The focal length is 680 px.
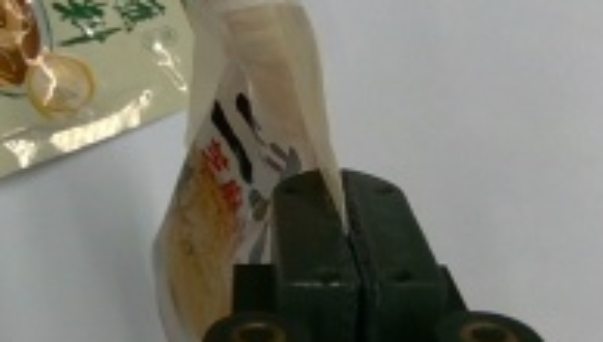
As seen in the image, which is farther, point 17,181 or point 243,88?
point 17,181

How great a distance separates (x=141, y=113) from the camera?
0.308 m

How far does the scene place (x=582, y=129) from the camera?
38.6 cm

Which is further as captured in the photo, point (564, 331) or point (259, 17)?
point (564, 331)

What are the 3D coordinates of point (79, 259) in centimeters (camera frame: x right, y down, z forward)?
(-9.8, 3.9, 29.1)

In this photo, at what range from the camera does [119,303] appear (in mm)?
293

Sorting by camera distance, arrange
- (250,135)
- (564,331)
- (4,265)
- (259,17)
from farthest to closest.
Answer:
(564,331)
(4,265)
(250,135)
(259,17)

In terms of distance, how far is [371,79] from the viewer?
0.350 meters

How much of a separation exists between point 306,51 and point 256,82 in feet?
0.046

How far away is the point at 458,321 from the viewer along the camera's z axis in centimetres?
7.5

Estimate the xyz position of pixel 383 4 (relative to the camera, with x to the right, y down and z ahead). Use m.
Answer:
(0.043, -0.088, 0.360)

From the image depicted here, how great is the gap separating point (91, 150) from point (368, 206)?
0.746 feet

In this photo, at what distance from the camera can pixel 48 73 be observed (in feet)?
0.950

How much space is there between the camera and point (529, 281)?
1.177 ft

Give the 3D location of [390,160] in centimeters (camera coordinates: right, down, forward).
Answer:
(4.5, -0.5, 34.6)

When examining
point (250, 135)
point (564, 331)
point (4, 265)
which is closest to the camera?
point (250, 135)

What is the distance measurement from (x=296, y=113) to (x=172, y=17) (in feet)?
0.756

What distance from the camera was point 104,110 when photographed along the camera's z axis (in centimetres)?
30.1

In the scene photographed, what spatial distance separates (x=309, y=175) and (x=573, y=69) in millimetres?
324

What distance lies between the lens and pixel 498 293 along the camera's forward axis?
0.352 metres

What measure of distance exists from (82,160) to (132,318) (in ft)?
0.243

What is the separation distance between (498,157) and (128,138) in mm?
194
